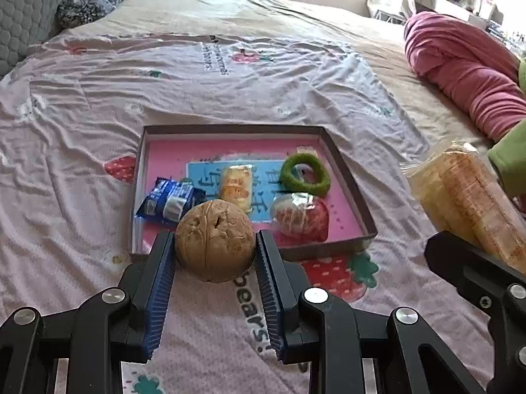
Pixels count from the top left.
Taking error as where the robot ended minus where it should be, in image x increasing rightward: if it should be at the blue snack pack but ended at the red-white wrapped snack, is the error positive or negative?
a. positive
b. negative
a
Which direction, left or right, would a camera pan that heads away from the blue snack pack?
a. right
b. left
a
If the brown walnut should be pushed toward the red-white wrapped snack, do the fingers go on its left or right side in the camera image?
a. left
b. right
a
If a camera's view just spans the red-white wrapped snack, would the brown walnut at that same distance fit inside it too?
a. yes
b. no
a
